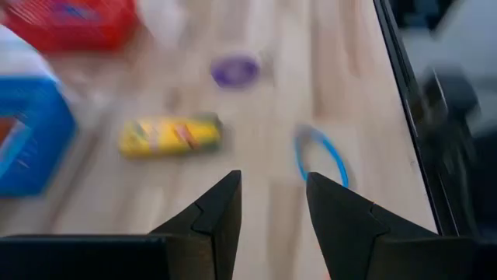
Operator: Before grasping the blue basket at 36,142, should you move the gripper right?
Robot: No.
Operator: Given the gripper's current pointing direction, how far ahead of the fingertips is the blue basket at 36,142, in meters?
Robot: Approximately 0.112 m.
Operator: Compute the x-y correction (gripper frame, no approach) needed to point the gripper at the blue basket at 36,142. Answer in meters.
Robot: 0.201 m left, then 0.021 m down.
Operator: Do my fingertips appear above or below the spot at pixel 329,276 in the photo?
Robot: Above.
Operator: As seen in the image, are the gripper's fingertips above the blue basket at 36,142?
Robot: No.
